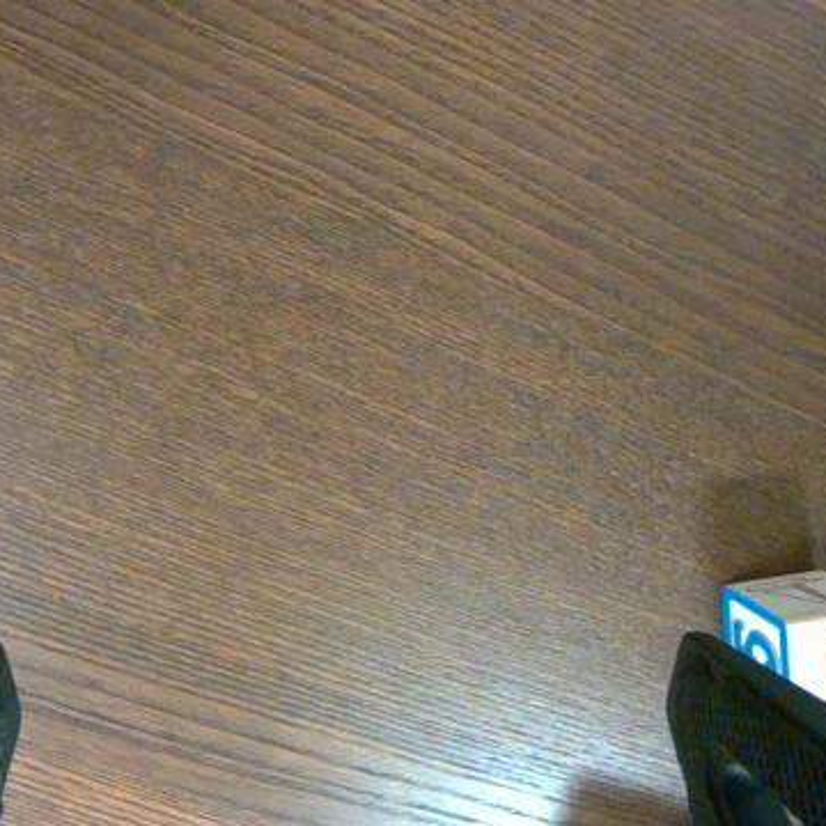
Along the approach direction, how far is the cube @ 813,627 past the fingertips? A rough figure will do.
Roughly 8 centimeters.
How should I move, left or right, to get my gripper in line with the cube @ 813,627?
right
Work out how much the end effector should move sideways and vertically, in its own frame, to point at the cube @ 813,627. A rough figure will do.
Right: 12 centimeters, down: 6 centimeters.
